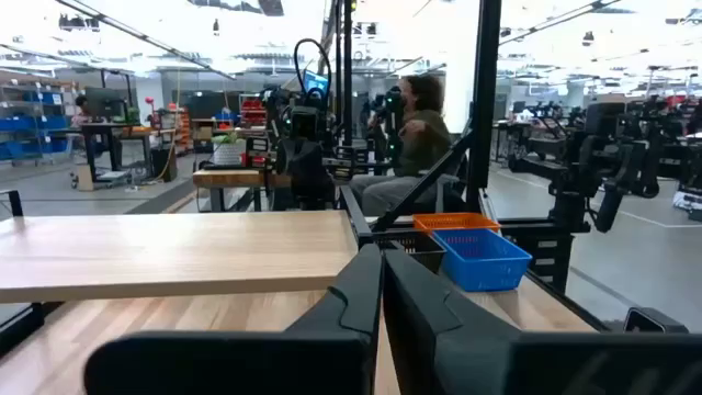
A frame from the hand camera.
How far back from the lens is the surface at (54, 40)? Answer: about 4.18 metres
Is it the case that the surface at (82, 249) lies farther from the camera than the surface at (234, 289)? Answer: yes
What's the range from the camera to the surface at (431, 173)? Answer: about 0.77 metres
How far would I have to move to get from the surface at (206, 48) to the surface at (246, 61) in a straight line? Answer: about 0.48 metres
